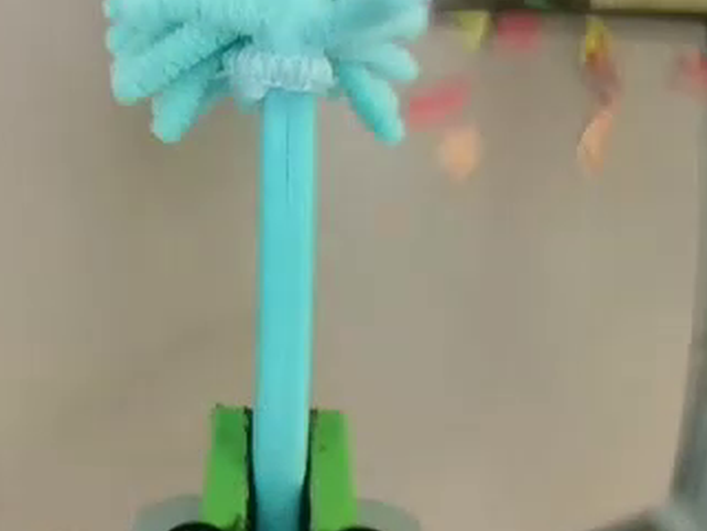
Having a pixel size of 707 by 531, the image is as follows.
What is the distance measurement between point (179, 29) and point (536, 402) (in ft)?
1.364

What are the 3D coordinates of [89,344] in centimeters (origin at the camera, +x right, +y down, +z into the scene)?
(-14.7, 4.6, 43.2)

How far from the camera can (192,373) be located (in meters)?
0.448

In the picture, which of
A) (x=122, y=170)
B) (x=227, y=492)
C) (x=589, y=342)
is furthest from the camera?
(x=589, y=342)

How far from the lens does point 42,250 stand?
41.2 cm

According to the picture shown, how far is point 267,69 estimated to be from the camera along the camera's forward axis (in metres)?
0.125

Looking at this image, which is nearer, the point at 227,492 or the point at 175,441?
the point at 227,492

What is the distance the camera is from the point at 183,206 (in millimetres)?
419

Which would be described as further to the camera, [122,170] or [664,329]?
[664,329]

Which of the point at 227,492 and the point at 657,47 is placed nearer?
the point at 227,492

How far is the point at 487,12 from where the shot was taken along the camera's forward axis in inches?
16.43

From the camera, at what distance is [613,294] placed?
1.594 feet

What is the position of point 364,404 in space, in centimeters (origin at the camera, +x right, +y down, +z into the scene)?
(0.8, 8.2, 47.3)

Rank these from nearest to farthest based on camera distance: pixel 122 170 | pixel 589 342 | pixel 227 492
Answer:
pixel 227 492
pixel 122 170
pixel 589 342

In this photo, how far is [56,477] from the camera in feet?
1.481

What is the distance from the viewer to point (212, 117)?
408mm

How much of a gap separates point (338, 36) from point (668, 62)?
0.382 metres

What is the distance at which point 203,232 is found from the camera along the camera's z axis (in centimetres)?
42.5

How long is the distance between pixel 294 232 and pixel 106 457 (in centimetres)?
36.9

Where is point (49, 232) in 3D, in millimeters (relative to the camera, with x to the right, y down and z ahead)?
(-162, -17, 409)

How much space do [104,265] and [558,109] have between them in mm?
268

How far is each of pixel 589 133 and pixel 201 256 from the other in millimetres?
232

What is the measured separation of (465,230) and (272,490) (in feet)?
1.086
